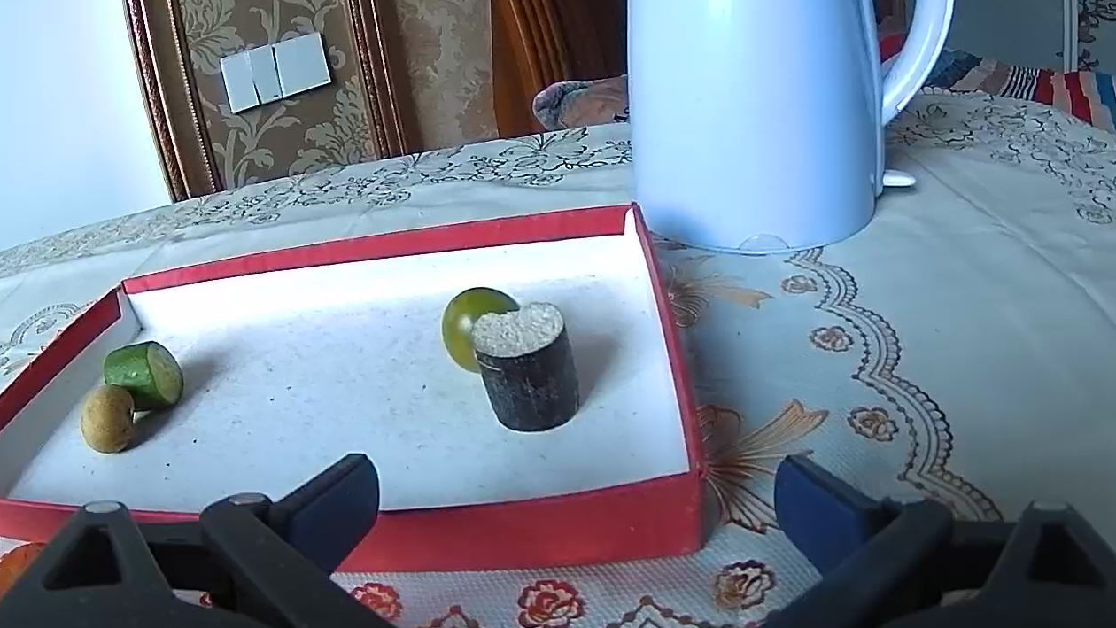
The span of the dark cut cylinder from edge to edge is 3.2 cm.
When the green fruit located at (475, 302) and the dark cut cylinder are compared by camera distance, the farther is the green fruit.
